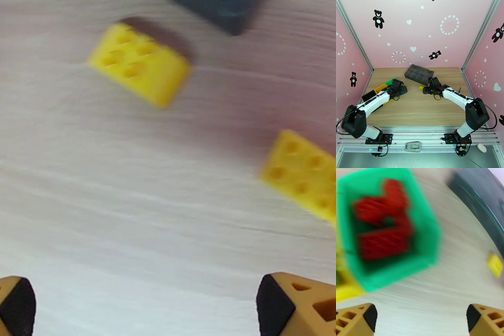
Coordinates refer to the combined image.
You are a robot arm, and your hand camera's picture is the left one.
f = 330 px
Question: Is the gripper lined up with the yellow brick at (139, 64) to within 2 cm? Return a boolean.
Answer: False

Question: How far forward, along the gripper's axis, is the yellow brick at (139, 64) from the tips of the jaws?
Answer: 13.1 cm.

